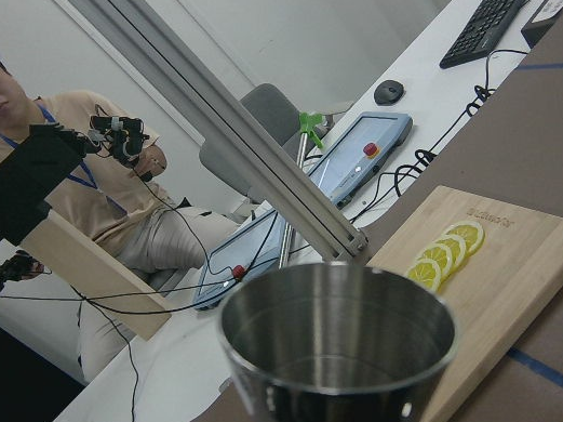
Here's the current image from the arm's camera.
i need the depth for the surface at <498, 18>
(Unit: centimeters) Return JSON.
=> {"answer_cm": 116.0}
For the log: distance between the surface at <484, 379> and the surface at <514, 30>? (Unit: centimeters) Return JSON.
=> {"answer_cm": 91.7}
From the camera, how far is the surface at <510, 417>? (Unit: centimeters) Return JSON.
=> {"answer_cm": 42.0}
In this picture, how far from the camera is the surface at <14, 3>? (Unit: centimeters) Return JSON.
=> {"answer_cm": 217.9}
From the camera's point of view, which is nearer: the surface at <484, 379> or the surface at <514, 30>? Return JSON.
=> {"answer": "surface at <484, 379>"}
How far is the surface at <118, 254> from me, looking through this camera? (Unit: centimeters) Return JSON.
=> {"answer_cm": 166.7}
